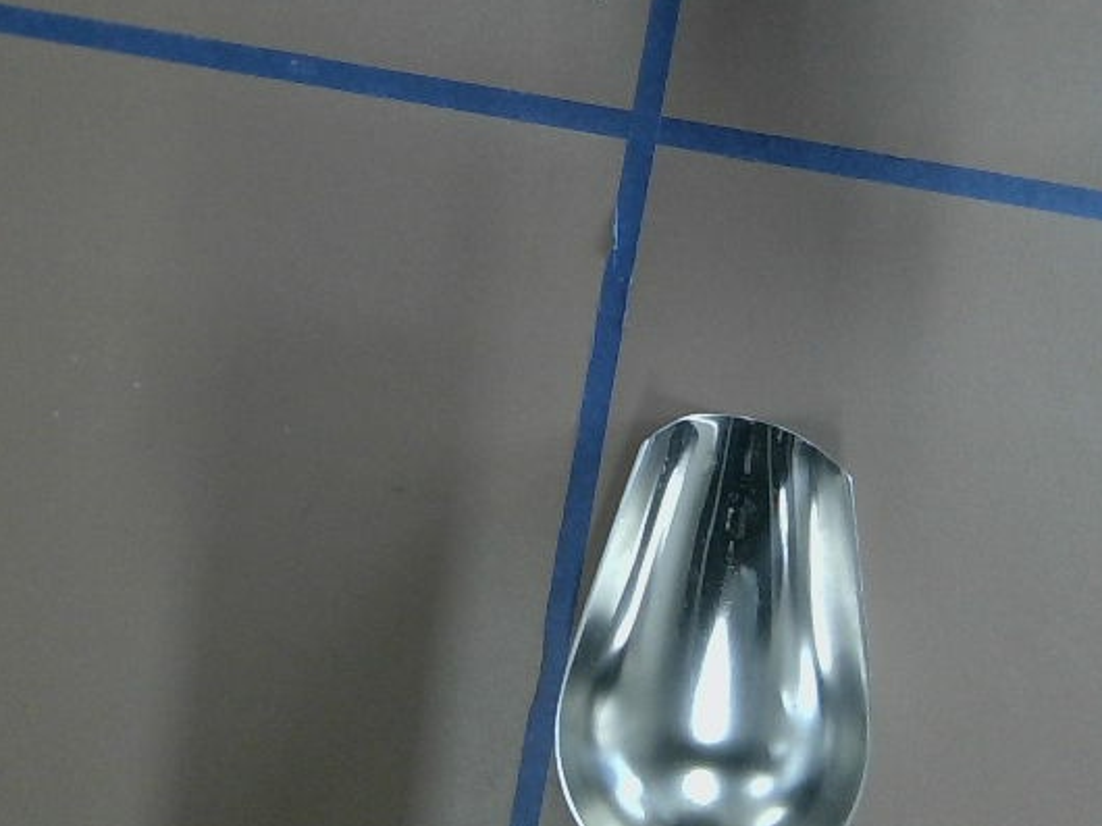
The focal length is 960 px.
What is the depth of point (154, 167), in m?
0.335
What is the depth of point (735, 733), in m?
0.315
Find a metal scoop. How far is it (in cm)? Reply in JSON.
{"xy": [726, 677], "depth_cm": 31.6}
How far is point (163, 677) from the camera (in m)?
0.336
